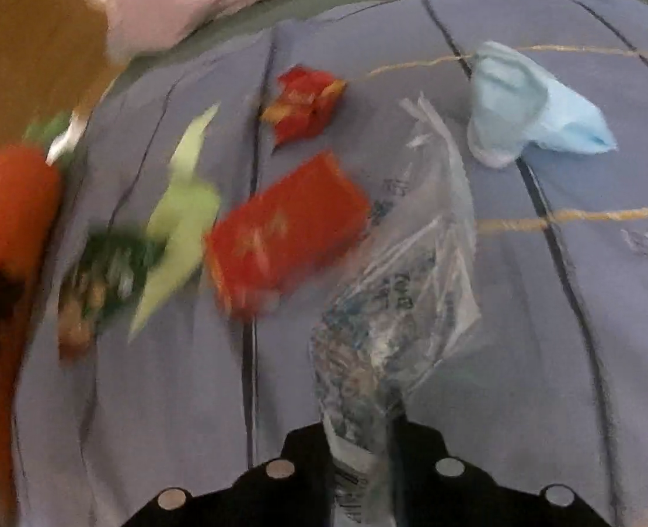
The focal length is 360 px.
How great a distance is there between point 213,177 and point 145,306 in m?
0.116

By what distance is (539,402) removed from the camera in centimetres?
12.1

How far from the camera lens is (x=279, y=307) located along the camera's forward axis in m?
0.191

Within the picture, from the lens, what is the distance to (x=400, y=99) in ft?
0.750

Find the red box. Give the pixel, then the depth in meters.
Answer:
(284, 233), 0.184 meters

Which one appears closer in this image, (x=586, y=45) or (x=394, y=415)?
(x=394, y=415)

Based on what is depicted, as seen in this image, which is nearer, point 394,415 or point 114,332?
point 394,415

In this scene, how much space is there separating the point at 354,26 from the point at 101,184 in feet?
1.050

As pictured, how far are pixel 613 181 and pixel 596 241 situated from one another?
0.044 metres

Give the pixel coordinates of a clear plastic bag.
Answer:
(406, 280)

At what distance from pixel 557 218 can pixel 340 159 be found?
0.436 feet

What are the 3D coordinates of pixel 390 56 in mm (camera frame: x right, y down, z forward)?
(49, -172, 258)

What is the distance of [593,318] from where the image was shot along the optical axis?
0.125 m

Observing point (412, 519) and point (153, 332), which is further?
point (153, 332)

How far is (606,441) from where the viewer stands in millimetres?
100

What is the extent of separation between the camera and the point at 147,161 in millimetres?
330

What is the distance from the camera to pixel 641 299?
0.118m

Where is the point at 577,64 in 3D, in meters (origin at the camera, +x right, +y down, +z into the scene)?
(0.182, -0.161, 0.191)

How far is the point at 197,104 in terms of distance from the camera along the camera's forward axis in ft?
1.115
